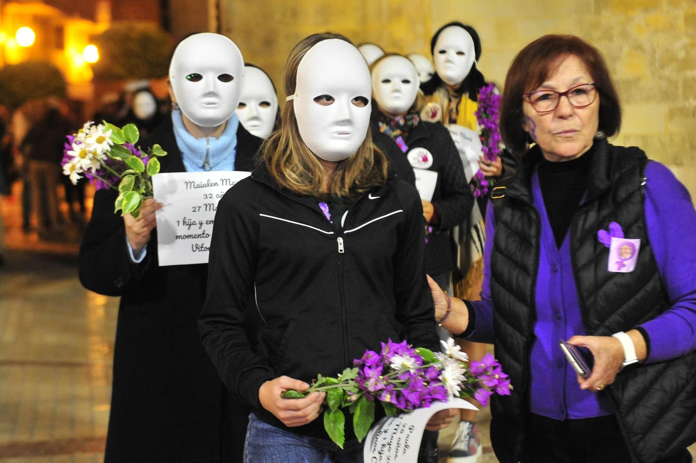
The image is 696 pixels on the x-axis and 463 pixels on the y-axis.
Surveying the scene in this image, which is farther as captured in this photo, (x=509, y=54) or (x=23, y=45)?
(x=23, y=45)

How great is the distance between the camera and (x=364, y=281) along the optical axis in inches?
82.7

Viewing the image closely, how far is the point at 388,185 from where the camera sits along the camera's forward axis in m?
2.23

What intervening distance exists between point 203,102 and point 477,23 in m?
4.39

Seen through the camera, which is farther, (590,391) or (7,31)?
(7,31)

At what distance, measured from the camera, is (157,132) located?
3.04 meters

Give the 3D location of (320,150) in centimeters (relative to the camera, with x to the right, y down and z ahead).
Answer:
(-7, -20, 221)

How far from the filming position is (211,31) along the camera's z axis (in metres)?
10.4

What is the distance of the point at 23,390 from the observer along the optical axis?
6188 millimetres

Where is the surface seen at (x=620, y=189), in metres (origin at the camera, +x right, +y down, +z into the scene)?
(0.67, -0.10, 2.16)

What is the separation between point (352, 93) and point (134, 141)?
911mm

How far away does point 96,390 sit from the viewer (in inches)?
242

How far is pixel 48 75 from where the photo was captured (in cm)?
1384

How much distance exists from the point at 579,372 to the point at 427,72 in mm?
3671

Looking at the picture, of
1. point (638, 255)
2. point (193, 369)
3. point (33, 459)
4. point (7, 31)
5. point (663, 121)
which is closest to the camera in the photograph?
point (638, 255)

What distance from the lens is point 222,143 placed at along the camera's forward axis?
2.99 m

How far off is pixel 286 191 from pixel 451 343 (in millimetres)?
540

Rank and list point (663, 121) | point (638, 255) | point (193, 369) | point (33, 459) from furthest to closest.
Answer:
1. point (663, 121)
2. point (33, 459)
3. point (193, 369)
4. point (638, 255)

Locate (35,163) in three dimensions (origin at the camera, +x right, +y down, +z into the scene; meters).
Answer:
(-4.76, -1.03, 13.27)

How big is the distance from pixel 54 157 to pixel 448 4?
8.02 metres

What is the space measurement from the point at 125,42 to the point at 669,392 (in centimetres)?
1100

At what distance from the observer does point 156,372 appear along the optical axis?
2.88 meters

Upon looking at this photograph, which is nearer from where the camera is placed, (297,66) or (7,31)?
(297,66)
